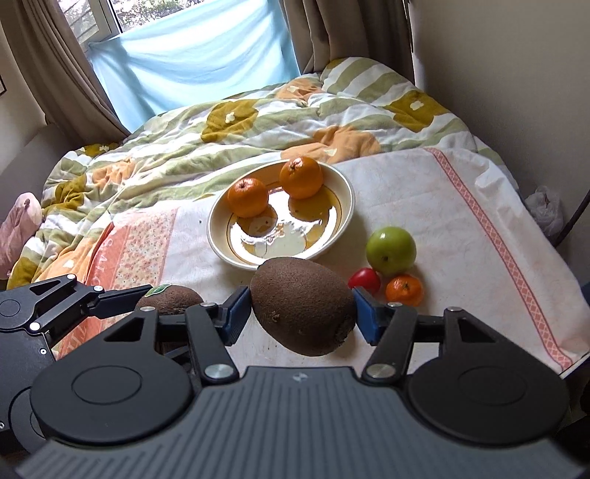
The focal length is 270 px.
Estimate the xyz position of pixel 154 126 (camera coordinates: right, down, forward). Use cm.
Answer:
(-74.3, -51.8, 121.4)

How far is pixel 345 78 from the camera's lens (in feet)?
3.408

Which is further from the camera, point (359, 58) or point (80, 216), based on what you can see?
point (359, 58)

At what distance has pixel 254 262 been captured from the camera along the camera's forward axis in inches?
13.18

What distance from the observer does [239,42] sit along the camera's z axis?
1245 millimetres

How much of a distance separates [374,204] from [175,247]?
1.003 feet

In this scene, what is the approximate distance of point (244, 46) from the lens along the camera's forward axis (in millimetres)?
1265

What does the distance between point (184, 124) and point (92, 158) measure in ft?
1.969

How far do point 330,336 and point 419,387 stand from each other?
0.069 m

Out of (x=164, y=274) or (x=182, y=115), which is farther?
(x=182, y=115)

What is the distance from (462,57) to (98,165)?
168.4 cm

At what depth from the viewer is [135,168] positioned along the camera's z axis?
987 mm

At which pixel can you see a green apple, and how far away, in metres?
(390, 251), 0.266 metres

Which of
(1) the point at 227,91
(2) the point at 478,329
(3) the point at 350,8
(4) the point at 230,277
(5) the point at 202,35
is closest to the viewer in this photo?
(2) the point at 478,329

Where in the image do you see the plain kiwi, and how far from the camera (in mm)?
(304, 300), 116 mm

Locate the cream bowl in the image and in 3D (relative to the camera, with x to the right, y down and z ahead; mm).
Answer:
[344,216], at (57, -13, 334)

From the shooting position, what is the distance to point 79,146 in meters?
1.270

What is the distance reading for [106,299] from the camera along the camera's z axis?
5.80 inches

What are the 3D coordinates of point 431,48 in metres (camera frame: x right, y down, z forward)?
(0.620, -0.828, 0.972)

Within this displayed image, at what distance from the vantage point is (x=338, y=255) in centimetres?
32.8
